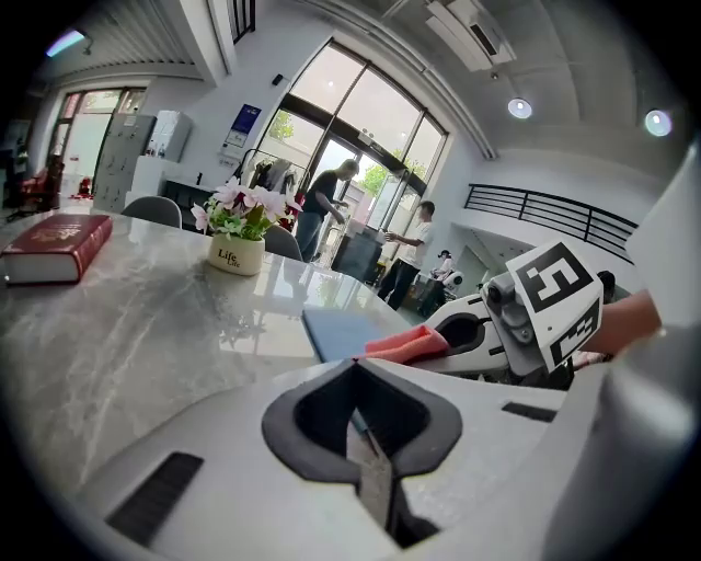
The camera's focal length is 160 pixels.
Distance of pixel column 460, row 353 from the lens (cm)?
approximately 13.5 centimeters
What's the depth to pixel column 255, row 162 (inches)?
approximately 79.2 inches
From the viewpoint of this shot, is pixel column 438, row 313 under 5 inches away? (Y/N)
N
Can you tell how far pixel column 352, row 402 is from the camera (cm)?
approximately 9.2 centimeters
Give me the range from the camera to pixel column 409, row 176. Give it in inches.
approximately 109.5 inches
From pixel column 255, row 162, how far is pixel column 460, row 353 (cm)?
approximately 306.5 centimeters
